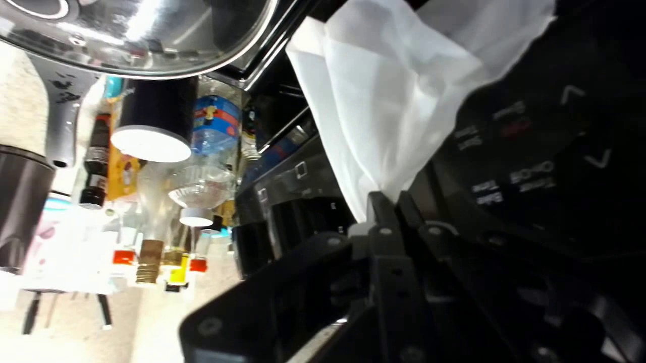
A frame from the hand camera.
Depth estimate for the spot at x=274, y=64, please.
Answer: approximately 42.6 cm
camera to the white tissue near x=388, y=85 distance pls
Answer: approximately 17.1 cm
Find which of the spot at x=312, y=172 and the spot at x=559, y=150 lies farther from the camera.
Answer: the spot at x=312, y=172
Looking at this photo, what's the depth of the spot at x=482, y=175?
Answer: approximately 18.2 cm
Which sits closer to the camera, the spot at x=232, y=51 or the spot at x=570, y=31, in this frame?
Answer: the spot at x=570, y=31
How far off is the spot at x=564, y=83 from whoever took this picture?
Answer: approximately 15.2 cm
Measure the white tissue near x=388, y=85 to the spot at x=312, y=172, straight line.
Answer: approximately 13.4 cm
